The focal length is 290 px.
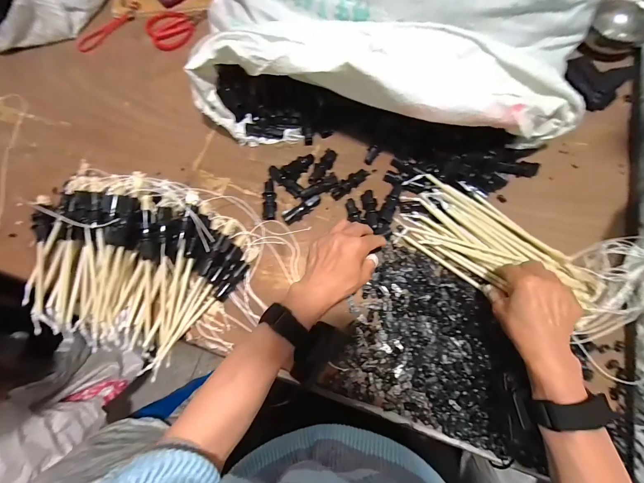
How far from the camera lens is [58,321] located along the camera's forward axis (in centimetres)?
40.2

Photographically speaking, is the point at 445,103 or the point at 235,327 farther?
the point at 235,327

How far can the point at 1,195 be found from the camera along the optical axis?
1.562 ft

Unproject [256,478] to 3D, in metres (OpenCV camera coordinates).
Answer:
(-0.076, 0.277, 0.341)

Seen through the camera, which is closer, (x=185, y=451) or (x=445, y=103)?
(x=185, y=451)

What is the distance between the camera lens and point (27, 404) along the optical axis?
61.5 cm

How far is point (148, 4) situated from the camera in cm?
60.3

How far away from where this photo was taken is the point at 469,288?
425mm

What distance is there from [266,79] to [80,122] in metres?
0.343

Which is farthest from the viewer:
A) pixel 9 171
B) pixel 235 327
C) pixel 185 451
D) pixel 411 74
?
pixel 9 171

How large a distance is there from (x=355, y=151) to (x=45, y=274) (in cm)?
50.2

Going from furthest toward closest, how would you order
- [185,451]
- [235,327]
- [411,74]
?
[235,327]
[411,74]
[185,451]

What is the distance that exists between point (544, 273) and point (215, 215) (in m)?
0.453

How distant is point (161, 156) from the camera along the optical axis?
0.501 metres

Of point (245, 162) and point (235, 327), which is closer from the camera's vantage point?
point (235, 327)

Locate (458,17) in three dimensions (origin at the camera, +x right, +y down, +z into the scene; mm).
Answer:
(173, -284, 371)

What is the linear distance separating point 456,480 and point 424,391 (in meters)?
0.520

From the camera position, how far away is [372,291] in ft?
1.401

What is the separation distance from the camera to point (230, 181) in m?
0.485

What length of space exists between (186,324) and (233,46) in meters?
0.379

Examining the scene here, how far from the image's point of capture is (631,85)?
513 mm

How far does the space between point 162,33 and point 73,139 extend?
26.3 centimetres

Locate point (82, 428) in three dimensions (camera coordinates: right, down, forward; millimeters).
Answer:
(-549, 428, 668)
